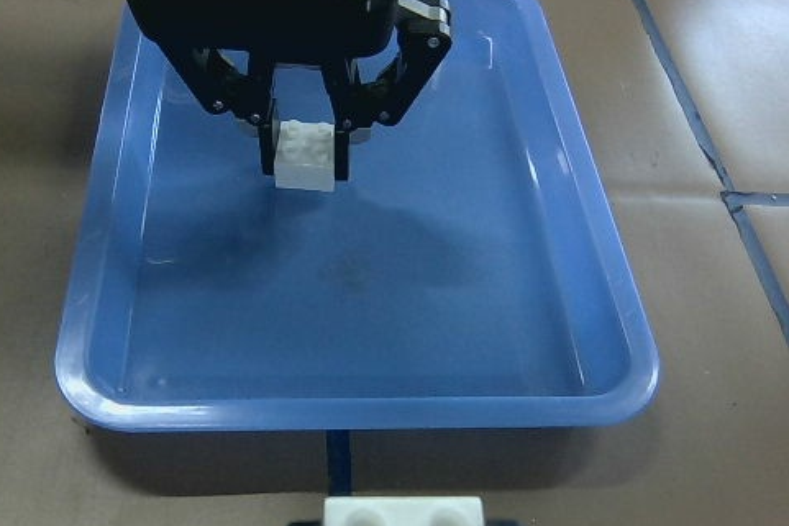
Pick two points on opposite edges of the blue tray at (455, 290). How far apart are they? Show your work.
Real size ~ 26.1 cm
Edges: (87, 205), (604, 199)
Size in pixels = sqrt((604 - 87)**2 + (205 - 199)**2) = 517 px
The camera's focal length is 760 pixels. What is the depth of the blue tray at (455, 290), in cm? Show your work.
Depth = focal length * real size / size in pixels = 760 * 26.1 / 517 = 38.4 cm
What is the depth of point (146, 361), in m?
0.354
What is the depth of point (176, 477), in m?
0.324
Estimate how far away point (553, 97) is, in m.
0.443
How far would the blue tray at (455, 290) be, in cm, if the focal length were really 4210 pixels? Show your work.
Depth = focal length * real size / size in pixels = 4210 * 26.1 / 517 = 212.5 cm
